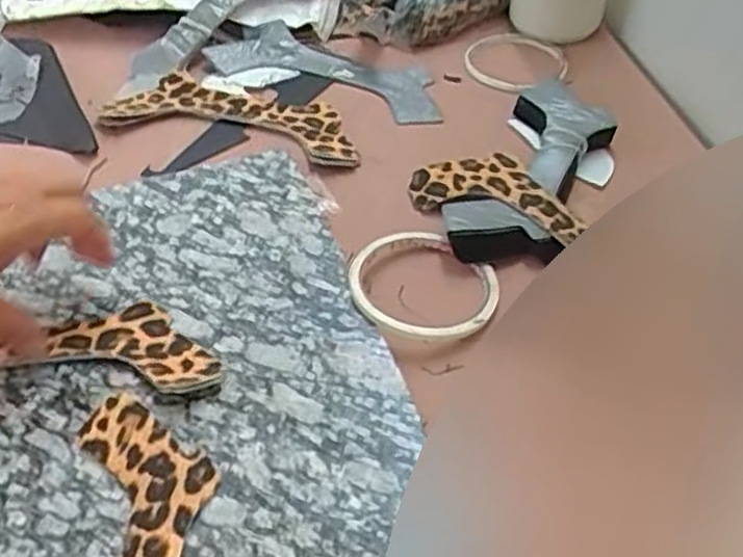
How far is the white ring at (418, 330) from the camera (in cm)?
45.5
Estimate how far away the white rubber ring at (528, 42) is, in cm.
64.9
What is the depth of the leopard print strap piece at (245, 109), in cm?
59.8
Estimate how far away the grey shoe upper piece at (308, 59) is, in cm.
64.2
